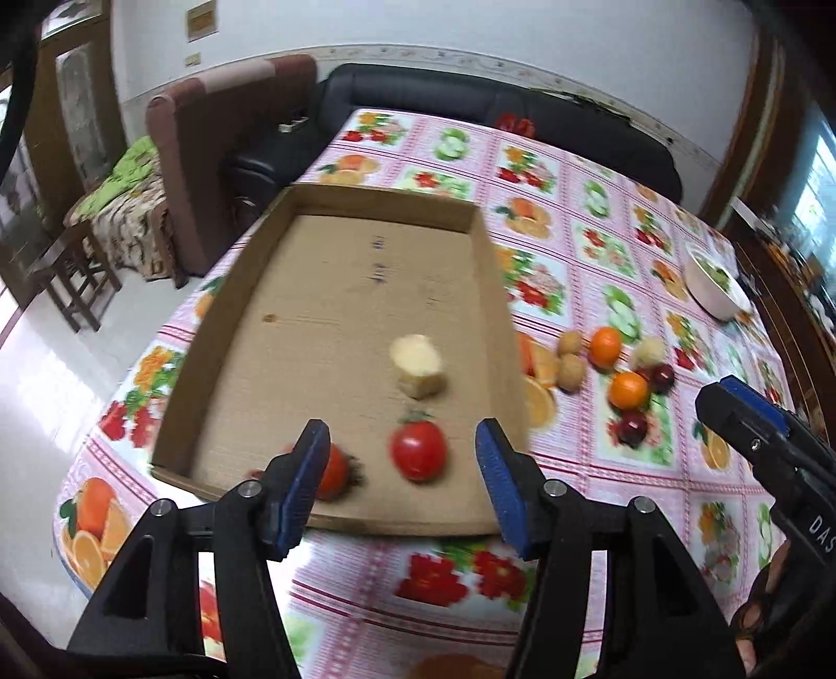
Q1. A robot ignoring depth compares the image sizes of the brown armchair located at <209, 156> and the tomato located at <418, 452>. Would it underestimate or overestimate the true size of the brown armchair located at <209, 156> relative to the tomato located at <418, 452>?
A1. underestimate

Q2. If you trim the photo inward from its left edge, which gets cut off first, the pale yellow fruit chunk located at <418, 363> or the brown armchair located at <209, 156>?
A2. the brown armchair

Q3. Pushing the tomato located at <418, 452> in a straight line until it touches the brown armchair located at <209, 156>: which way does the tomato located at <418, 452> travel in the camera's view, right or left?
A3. left

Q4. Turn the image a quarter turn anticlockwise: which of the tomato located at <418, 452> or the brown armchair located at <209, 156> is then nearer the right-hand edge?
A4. the tomato

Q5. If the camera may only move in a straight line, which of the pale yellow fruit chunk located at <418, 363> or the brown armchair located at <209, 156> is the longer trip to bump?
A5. the brown armchair

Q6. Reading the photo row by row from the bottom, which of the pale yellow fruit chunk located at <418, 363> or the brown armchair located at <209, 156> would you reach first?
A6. the pale yellow fruit chunk

